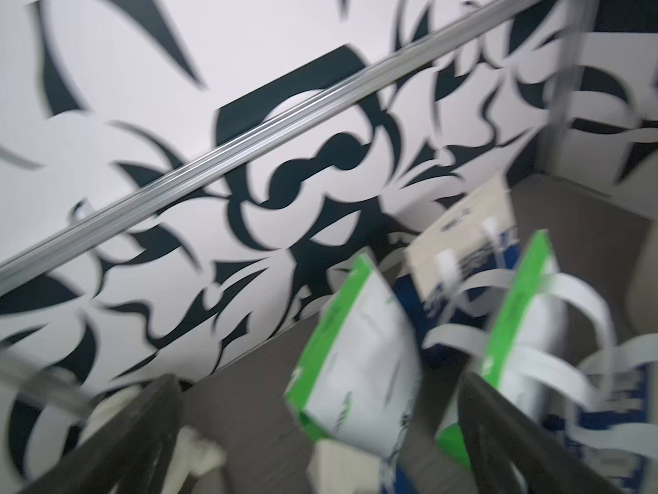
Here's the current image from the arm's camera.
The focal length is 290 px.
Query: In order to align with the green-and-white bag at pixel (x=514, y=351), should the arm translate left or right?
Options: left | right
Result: right
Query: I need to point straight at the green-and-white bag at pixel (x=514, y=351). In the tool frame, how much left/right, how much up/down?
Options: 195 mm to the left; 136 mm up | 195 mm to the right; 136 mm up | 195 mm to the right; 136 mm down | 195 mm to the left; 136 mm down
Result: 195 mm to the right; 136 mm down
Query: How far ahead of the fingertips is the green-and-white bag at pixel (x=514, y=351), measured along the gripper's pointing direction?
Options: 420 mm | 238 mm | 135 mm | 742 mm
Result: 135 mm
